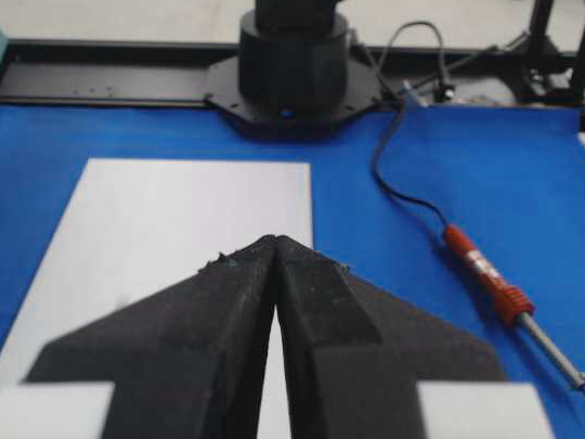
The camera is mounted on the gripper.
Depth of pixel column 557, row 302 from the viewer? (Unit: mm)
It's about 533 millimeters away.
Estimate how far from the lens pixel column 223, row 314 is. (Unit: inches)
Roughly 4 inches from the viewpoint.
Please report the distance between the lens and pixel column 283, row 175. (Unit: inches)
Estimated at 27 inches.
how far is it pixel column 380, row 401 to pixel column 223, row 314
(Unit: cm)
I'd say 3 centimeters.
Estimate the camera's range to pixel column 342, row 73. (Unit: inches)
30 inches.
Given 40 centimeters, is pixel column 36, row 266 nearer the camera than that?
no
